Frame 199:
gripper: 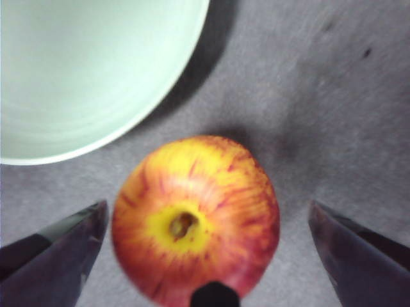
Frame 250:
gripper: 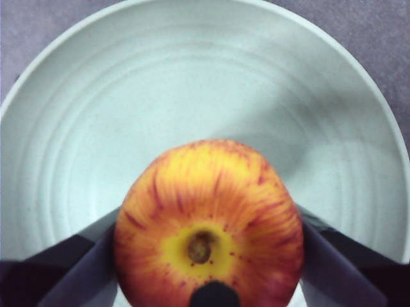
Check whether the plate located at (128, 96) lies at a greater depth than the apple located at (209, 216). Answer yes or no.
Yes.
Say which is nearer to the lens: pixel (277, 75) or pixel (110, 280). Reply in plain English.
Pixel (110, 280) is closer.
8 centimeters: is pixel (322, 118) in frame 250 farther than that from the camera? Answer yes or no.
Yes.
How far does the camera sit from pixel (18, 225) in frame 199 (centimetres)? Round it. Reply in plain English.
Depth: 18 centimeters.
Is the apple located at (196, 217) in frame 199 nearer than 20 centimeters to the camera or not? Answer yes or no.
Yes.
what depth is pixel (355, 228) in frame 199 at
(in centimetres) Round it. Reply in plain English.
Close to 10 centimeters.
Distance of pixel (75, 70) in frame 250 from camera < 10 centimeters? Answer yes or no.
No.
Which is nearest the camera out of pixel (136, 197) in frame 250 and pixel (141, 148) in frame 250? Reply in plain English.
Pixel (136, 197) in frame 250, by the look of it.
